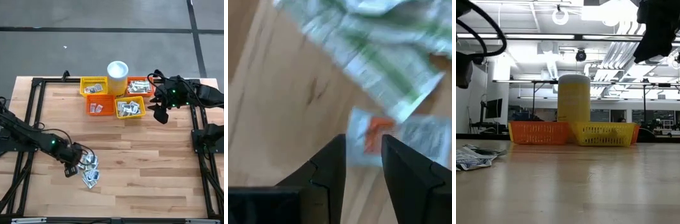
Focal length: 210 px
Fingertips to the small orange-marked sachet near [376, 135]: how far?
Estimated at 1.2 cm.
